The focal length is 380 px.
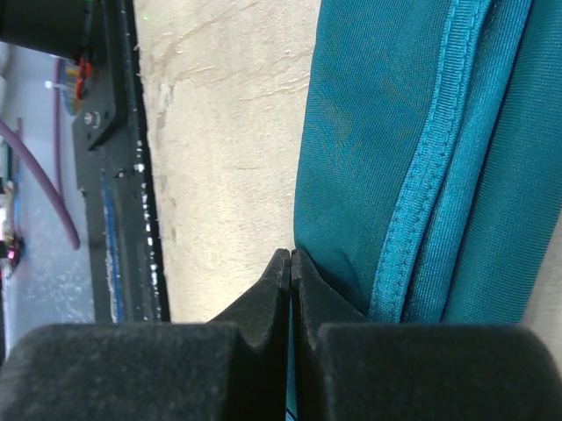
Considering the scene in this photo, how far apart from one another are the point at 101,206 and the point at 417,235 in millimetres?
280

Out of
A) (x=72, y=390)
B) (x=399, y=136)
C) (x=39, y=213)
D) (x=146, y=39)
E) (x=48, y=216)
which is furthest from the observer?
(x=39, y=213)

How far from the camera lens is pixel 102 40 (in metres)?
0.291

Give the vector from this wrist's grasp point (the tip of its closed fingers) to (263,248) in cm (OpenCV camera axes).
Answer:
(-1.2, -0.1, 2.2)

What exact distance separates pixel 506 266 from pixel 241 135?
0.131 m

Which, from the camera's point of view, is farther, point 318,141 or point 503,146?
point 318,141

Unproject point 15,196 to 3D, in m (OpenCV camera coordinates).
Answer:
(-0.378, -0.019, 0.552)

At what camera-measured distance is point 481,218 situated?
91mm

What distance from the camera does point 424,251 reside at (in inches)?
3.83

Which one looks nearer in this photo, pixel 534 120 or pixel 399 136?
pixel 534 120

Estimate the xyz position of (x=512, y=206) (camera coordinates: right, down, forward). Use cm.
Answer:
(5.4, -0.1, 8.6)

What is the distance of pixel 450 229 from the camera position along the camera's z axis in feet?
0.307

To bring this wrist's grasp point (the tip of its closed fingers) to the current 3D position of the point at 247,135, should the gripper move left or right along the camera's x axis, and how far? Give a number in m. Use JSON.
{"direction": "left", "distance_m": 0.020}

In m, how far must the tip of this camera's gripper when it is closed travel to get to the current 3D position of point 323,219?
0.025

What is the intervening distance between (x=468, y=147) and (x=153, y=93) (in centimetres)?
22.0

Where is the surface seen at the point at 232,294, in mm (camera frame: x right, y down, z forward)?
(-24, 42, 191)

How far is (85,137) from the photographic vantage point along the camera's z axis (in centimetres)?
32.2

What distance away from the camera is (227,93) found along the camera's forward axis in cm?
19.3

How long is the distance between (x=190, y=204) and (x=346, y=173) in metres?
0.121

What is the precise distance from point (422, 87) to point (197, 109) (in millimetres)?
142

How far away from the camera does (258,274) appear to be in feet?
0.573

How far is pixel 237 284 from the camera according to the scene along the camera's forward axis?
187mm

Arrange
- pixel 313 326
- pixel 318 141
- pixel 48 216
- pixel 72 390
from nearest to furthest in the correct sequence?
1. pixel 72 390
2. pixel 313 326
3. pixel 318 141
4. pixel 48 216

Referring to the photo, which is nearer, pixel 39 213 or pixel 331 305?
pixel 331 305

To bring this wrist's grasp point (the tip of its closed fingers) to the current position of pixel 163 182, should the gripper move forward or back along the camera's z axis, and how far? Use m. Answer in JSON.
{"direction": "forward", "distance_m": 0.096}

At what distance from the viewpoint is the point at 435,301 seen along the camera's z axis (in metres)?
0.097

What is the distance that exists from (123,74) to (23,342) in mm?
288
